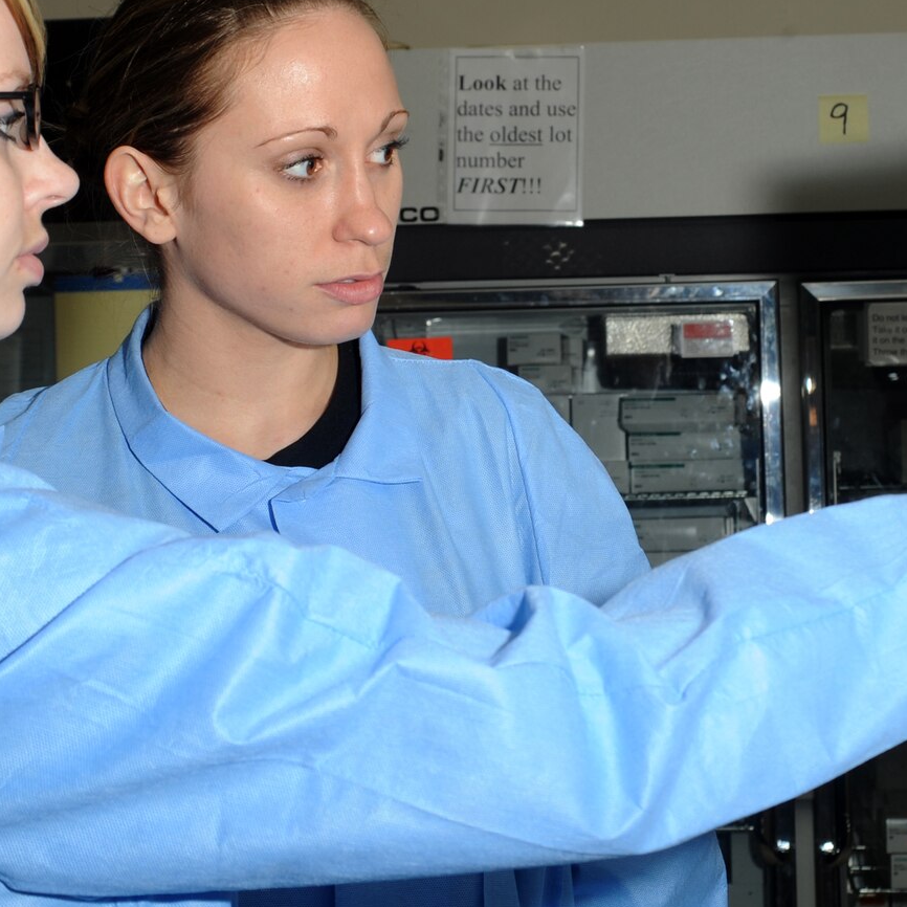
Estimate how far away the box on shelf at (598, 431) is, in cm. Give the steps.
Endpoints: (601, 392), (601, 461)
Physical size ≈ 15.9 cm
Size in the image = 461 - 392 = 69 px
Focal length ≈ 1440 px
Distance from the camera = focal length · physical size / size in the image = 1440 · 15.9 / 69 = 331.8 cm
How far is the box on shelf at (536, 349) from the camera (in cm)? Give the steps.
Endpoints: (500, 351), (564, 345)
Physical size ≈ 14.8 cm
Size in the image = √((564 - 500)² + (351 - 345)²) = 64 px
Distance from the camera = focal length · physical size / size in the image = 1440 · 14.8 / 64 = 333.0 cm
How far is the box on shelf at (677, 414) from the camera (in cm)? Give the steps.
Endpoints: (619, 415), (735, 409)
Physical size ≈ 26.5 cm
Size in the image = √((735 - 619)² + (415 - 409)²) = 116 px
Distance from the camera = focal length · physical size / size in the image = 1440 · 26.5 / 116 = 329.0 cm
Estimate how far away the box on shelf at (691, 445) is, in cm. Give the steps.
Endpoints: (627, 450), (741, 442)
Physical size ≈ 25.9 cm
Size in the image = √((741 - 627)² + (450 - 442)²) = 114 px
Distance from the camera = focal length · physical size / size in the image = 1440 · 25.9 / 114 = 327.2 cm
